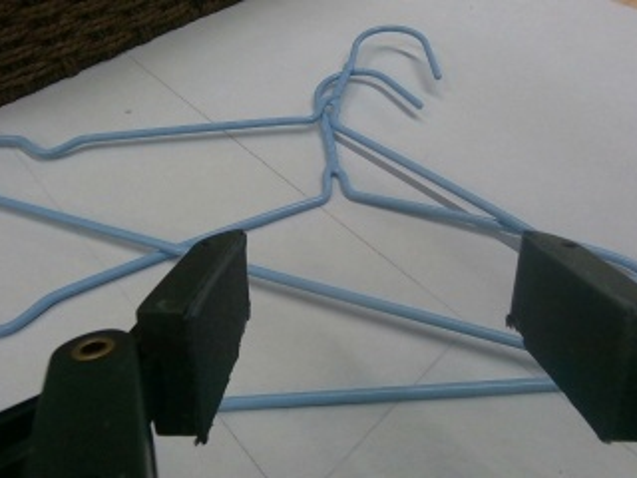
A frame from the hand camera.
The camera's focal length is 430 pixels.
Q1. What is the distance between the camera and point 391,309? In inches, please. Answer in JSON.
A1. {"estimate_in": 6.9}

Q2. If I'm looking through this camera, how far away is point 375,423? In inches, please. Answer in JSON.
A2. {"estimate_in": 5.9}

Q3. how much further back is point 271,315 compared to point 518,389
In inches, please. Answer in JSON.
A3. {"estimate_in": 1.0}

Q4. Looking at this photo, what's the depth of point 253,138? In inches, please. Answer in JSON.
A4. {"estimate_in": 9.6}

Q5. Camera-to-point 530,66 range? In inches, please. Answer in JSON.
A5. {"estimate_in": 10.7}

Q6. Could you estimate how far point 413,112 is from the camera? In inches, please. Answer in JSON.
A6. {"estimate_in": 9.9}

